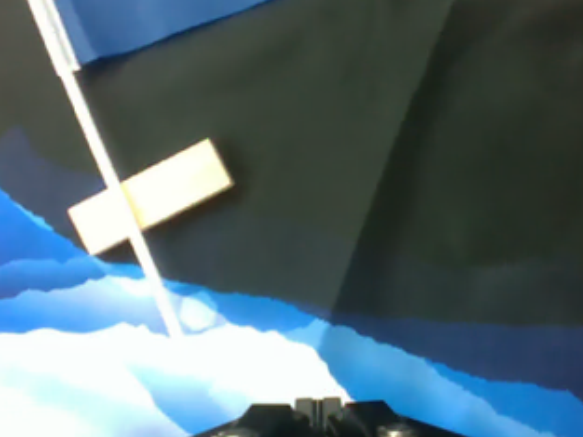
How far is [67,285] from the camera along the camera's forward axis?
0.42m

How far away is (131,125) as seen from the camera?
41.4 cm

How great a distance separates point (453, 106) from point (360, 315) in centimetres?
11.1

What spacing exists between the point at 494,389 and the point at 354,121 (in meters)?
0.15

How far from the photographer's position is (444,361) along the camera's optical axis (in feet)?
1.33

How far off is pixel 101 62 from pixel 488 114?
191 millimetres

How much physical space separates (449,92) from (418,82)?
1.6cm

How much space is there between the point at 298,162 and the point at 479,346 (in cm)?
12.5

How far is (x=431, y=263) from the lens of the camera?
407 mm

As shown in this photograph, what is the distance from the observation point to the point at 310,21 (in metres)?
0.41

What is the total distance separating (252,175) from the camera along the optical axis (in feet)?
1.35

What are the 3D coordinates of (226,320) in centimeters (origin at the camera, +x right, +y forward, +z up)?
(-3.1, 41.2, -4.9)

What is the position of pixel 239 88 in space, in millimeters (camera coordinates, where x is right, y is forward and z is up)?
(-26, 411, 64)

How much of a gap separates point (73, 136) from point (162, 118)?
0.04 metres

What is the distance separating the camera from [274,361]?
41.1 cm

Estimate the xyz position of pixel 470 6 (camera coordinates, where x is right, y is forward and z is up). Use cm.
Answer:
(8.8, 40.5, 10.4)

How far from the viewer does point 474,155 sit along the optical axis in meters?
0.41

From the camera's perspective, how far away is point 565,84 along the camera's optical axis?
40.3cm
